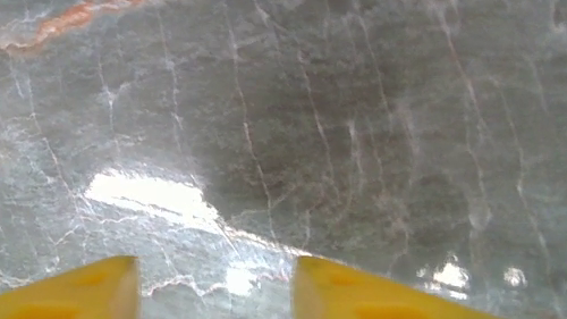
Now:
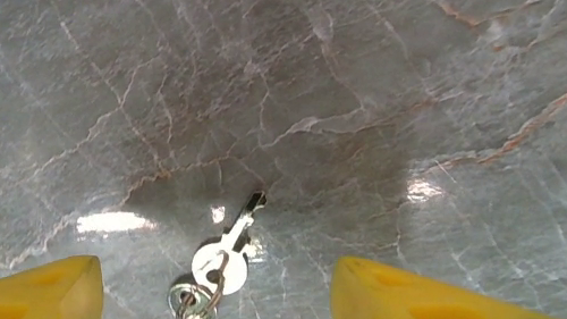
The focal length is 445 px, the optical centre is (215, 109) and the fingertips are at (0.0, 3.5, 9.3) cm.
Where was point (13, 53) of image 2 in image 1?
[190, 130]
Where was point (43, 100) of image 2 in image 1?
[201, 177]
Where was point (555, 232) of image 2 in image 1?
out of view
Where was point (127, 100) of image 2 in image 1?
[276, 207]
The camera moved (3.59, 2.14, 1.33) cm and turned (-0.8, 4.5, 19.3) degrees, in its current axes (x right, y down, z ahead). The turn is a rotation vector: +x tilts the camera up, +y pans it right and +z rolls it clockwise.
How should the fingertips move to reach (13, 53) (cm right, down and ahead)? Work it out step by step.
Match in image 1: (190, 130)
Lens distortion: small
Without the rotation = (190, 130) rotated by (0.8, -4.5, -19.3) degrees = (163, 137)
Shift in x = 163 - 13 = 150 px
Pixels from centre = 163 - 215 = -52 px
Depth = (focal length * move right - pixels from centre * move ahead) / shift = (445 * 3.59 - (-52) * 1.33) / 150 = (1597.55 - (-69.16)) / 150 = 1666.71 / 150 = 11.1 cm
Right of the camera = (x - centre x) * depth / focal length = (13 - 215) * 11.1 / 445 = -5.0 cm
Down from the camera = (y - centre y) * depth / focal length = (53 - 109) * 11.1 / 445 = -1.4 cm
Offset = (right, down, depth) - fingertips = (-5.0, -1.4, 11.1) - (0.0, 3.5, 9.3) = (-5.0, -4.9, 1.8) cm
Would closing now pinch that exact spot? no
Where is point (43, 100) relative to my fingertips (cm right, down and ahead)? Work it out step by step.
Match in image 1: (201, 177)
Lens distortion: small
Without the rotation = (201, 177) rotated by (0.8, -4.5, -19.3) degrees = (189, 178)
Shift in x = 189 - 43 = 146 px
Pixels from centre = 189 - 215 = -26 px
Depth = (focal length * move right - pixels from centre * move ahead) / shift = (445 * 3.59 - (-26) * 1.33) / 146 = (1597.55 - (-34.58)) / 146 = 1632.13 / 146 = 11.2 cm
Right of the camera = (x - centre x) * depth / focal length = (43 - 215) * 11.2 / 445 = -4.3 cm
Down from the camera = (y - centre y) * depth / focal length = (100 - 109) * 11.2 / 445 = -0.2 cm
Offset = (right, down, depth) - fingertips = (-4.3, -0.2, 11.2) - (0.0, 3.5, 9.3) = (-4.3, -3.7, 1.9) cm
Would closing now pinch that exact spot? no
